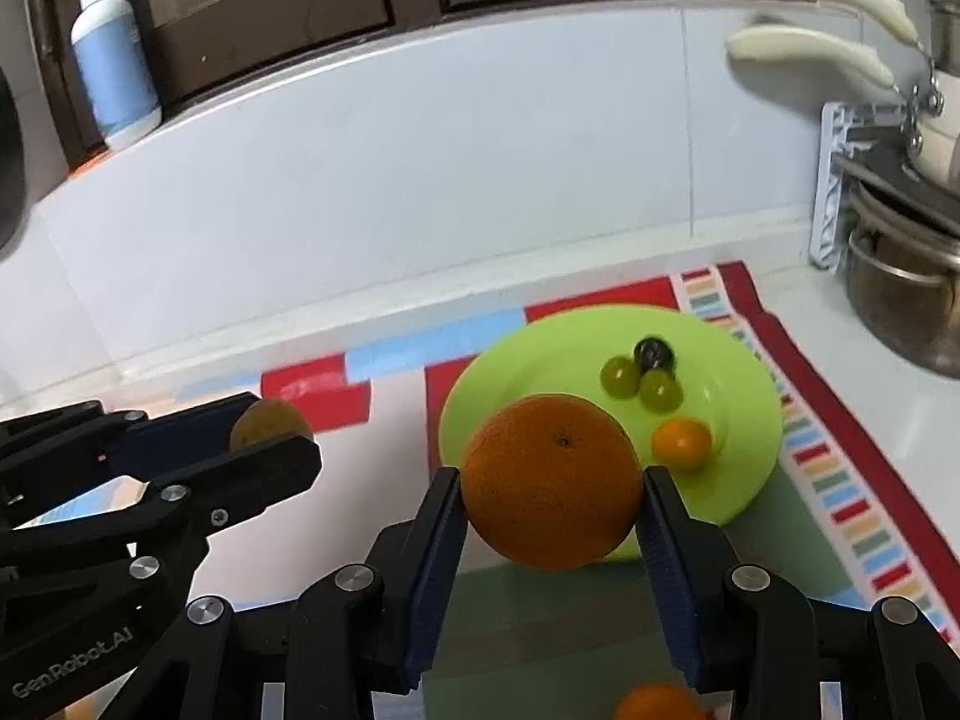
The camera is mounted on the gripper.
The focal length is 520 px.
To set a sponge in the same half of the image as the steel pot at (919, 288), should the robot put it in the left or right half?
right

Should a planner that only sees the right half of the picture be able to grasp the steel pot at (919, 288)?
yes

In top-left-origin pixel coordinates, is the y of the dark fruit at (652, 352) minus the y of the orange at (550, 473) positive or negative?
negative

